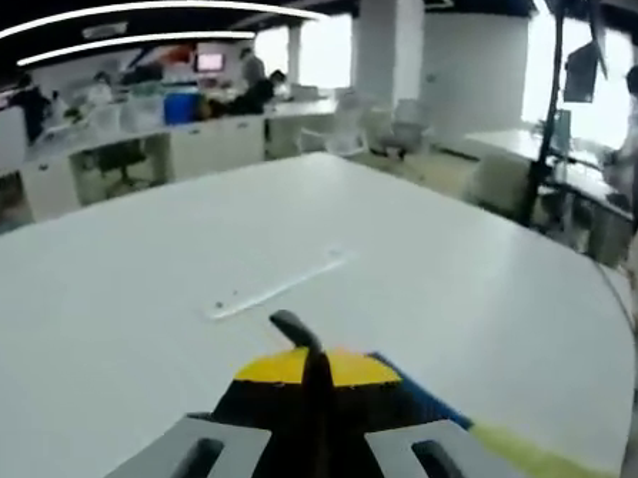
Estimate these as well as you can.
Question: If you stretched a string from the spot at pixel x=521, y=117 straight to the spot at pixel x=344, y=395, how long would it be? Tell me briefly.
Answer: roughly 4.90 m

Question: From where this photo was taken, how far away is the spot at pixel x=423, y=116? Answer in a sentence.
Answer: The camera is 3.58 m from the spot at pixel x=423, y=116.

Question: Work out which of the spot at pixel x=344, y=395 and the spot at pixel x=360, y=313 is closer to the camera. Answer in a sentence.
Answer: Pretty sure it's the spot at pixel x=344, y=395.

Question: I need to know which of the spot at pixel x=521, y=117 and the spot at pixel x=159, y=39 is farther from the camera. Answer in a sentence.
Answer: The spot at pixel x=159, y=39 is deeper.

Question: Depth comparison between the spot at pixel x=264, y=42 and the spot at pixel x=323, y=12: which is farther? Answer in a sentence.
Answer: I'd go with the spot at pixel x=264, y=42.

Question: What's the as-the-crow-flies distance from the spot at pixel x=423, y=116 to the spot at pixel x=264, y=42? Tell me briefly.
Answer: ~4.56 m

